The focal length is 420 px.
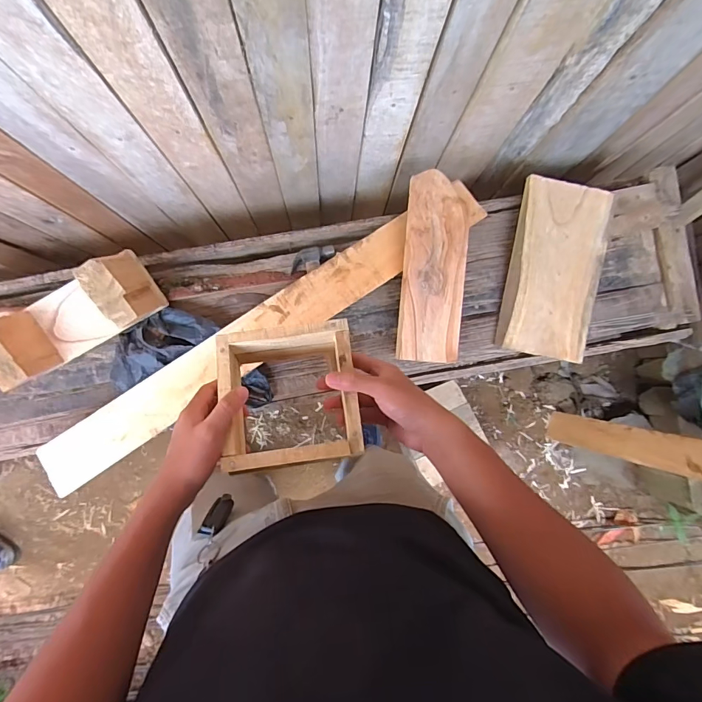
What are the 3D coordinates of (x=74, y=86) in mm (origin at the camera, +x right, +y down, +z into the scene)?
(-331, -315, 497)

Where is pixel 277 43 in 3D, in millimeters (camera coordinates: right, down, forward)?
(-86, -362, 492)

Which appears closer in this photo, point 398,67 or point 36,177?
point 398,67

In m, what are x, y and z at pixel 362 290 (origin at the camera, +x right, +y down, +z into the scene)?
(0.021, -0.116, 0.798)

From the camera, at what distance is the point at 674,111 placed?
74.9cm

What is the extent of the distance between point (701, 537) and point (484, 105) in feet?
4.943

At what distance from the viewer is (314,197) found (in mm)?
910

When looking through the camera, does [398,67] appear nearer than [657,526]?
Yes

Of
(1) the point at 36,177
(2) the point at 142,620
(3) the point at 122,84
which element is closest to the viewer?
(2) the point at 142,620

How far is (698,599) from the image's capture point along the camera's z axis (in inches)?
54.26

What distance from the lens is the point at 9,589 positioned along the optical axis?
4.610 feet

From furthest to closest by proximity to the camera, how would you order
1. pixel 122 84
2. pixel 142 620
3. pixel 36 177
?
pixel 36 177, pixel 122 84, pixel 142 620

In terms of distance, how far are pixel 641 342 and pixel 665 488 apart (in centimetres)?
65.0

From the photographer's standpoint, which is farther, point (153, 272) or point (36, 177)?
point (153, 272)

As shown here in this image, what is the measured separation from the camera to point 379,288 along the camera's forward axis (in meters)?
0.832

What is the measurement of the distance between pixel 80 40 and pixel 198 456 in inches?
17.76

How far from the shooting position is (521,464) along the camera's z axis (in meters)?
1.313

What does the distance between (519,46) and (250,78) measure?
0.361 metres

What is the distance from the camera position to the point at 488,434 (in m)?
1.334

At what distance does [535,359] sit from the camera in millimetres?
827

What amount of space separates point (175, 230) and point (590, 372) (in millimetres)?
1348

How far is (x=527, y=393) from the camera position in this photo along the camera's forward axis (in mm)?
1393

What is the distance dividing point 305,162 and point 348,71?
0.741ft
